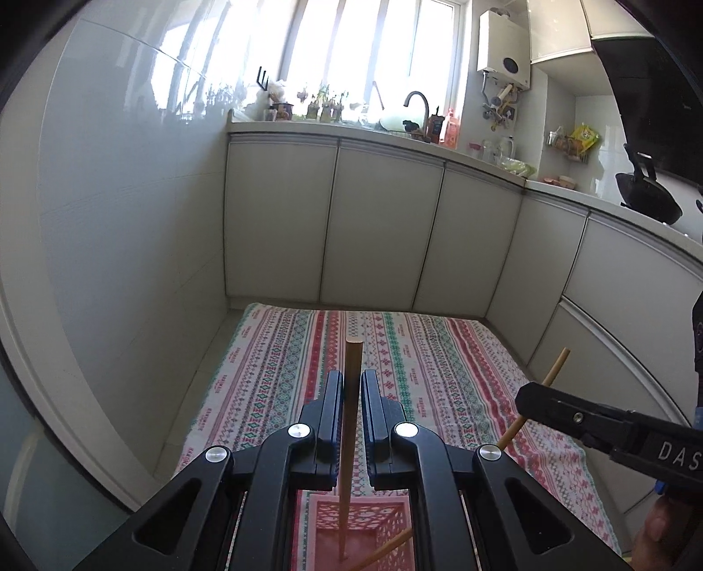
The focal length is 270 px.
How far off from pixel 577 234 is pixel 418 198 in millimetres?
605

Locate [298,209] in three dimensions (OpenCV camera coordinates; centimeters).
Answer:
(-19.5, -35.3, 90.9)

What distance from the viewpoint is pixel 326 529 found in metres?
0.20

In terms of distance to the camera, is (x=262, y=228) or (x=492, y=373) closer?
(x=492, y=373)

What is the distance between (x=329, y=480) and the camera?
6.7 cm

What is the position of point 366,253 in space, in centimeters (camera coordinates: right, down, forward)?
(5.0, -21.0, 101.6)

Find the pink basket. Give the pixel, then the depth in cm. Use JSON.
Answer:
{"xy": [365, 518], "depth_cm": 18.5}

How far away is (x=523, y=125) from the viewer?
3.636 ft

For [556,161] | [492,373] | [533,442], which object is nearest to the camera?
[533,442]

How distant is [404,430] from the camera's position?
0.254 ft

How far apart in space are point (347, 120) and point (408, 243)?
33.92 inches

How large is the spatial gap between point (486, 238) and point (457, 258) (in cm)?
16.3

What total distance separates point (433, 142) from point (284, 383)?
1495mm

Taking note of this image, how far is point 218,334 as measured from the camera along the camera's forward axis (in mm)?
942

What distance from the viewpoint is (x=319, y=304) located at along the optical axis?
110.9cm

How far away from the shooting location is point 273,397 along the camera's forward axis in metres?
0.37

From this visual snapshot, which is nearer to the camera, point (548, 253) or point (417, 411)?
point (417, 411)

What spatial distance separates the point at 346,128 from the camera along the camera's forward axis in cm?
77.5
